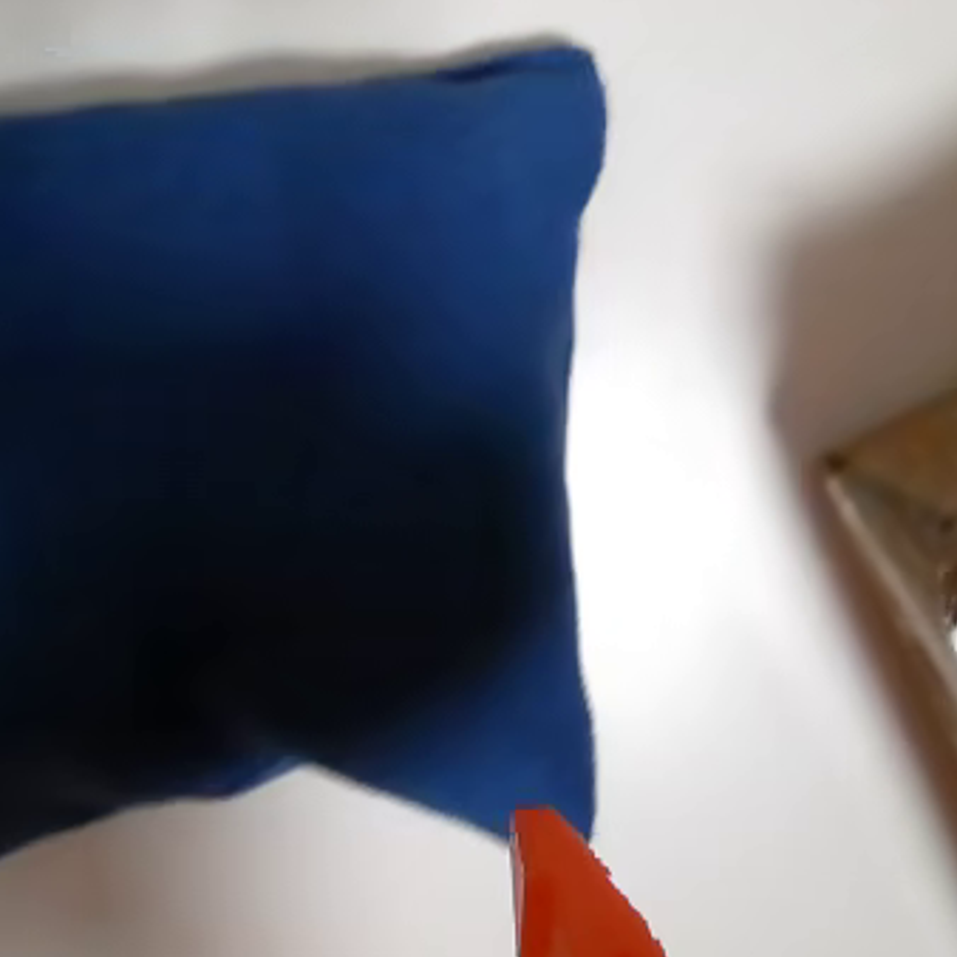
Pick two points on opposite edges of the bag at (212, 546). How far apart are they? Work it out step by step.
Actual span ≈ 8.3 cm
Opposite edges: (183, 99), (229, 794)
Apparent span = √((229 - 183)² + (794 - 99)²) = 697 px
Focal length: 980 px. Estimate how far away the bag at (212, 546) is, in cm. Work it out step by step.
Depth = focal length · actual span / apparent span = 980 · 8.3 / 697 = 11.7 cm
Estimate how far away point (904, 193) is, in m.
0.12
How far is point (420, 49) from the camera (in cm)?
11.6
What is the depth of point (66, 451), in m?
0.11
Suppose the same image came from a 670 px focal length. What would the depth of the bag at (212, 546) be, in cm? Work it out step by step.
Depth = focal length · actual span / apparent span = 670 · 8.3 / 697 = 8.0 cm
